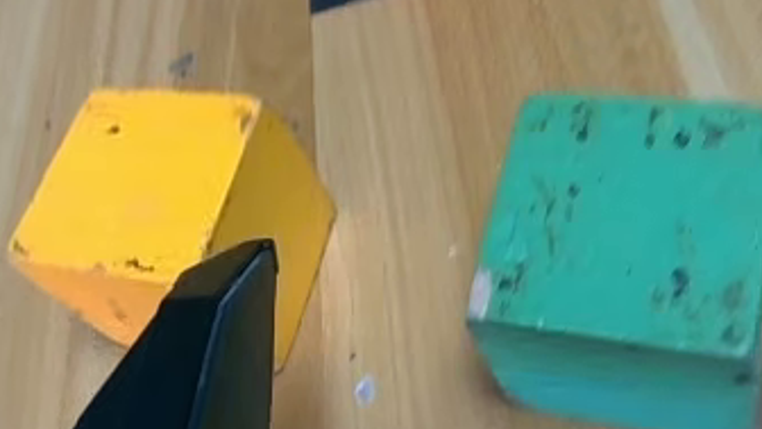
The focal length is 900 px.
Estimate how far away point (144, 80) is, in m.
0.23
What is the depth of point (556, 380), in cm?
13.9
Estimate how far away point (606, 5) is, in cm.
20.1
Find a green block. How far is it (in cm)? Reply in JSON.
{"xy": [629, 262], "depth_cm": 12.3}
